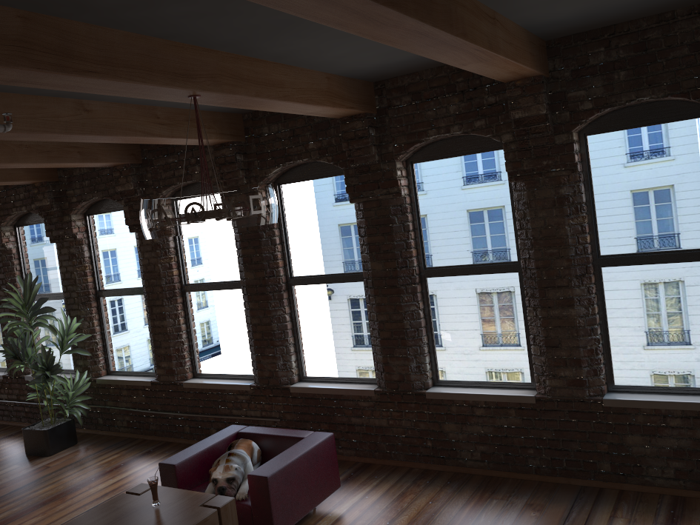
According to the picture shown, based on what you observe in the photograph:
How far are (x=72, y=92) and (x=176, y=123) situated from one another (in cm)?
113

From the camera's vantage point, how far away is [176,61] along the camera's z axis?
3.61 meters

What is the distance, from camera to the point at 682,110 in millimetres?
4564

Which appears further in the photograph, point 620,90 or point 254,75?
point 620,90

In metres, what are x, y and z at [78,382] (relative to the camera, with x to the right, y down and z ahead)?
(-3.23, 1.42, 7.86)

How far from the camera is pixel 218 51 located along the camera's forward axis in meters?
3.91

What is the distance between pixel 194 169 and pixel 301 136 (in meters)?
1.38

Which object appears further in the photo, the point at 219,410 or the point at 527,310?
the point at 219,410

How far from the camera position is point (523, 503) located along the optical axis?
497 centimetres

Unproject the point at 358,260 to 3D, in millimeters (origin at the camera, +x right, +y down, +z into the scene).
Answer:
(76, -22, 6144)

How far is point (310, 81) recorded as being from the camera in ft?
15.5

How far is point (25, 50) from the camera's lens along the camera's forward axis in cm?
285

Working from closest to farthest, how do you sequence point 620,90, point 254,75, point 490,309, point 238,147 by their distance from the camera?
point 254,75 → point 620,90 → point 490,309 → point 238,147

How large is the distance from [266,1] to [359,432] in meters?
4.60

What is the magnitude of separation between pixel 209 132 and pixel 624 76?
3480mm

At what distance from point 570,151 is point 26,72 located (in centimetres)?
361

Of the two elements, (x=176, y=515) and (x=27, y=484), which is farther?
(x=27, y=484)

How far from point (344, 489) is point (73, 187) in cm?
477

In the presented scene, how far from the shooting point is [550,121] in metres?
4.76

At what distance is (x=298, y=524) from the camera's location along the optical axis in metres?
5.10

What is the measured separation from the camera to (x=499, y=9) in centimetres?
380

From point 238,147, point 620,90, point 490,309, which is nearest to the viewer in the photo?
point 620,90

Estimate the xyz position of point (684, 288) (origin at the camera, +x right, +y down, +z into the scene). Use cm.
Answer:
(241, 19, 473)
